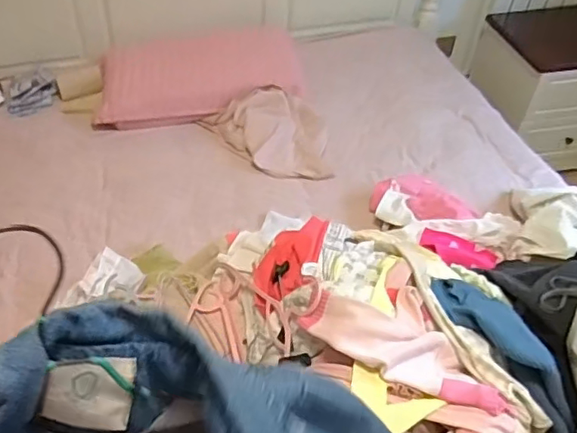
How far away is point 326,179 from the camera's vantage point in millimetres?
1568

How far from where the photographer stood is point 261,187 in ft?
5.10

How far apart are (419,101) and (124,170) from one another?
0.95 metres

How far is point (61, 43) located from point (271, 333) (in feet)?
4.55

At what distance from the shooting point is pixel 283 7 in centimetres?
200.8

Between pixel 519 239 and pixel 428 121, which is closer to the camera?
pixel 519 239

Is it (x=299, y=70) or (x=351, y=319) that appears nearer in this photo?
(x=351, y=319)

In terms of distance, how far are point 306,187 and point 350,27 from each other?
2.615ft

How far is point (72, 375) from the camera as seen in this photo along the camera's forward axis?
12.33 inches

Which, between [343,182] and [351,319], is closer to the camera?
[351,319]

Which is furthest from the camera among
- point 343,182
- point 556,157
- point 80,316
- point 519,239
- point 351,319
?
point 556,157

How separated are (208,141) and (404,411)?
107.2 cm

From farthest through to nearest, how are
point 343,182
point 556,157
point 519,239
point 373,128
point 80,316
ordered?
point 556,157, point 373,128, point 343,182, point 519,239, point 80,316

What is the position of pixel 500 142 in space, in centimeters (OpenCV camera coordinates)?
(59.8, -20.5, 174.4)

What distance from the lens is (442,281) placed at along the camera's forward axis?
0.96 meters

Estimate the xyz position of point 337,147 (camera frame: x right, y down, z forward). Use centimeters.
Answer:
(13.2, -18.9, 166.2)

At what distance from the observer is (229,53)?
6.329ft

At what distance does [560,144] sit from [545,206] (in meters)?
1.00

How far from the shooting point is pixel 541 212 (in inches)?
53.38

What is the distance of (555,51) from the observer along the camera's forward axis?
2233mm

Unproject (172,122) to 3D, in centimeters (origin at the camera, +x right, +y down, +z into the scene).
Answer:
(-35.1, -28.0, 171.3)

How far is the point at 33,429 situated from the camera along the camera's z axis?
31.8 centimetres
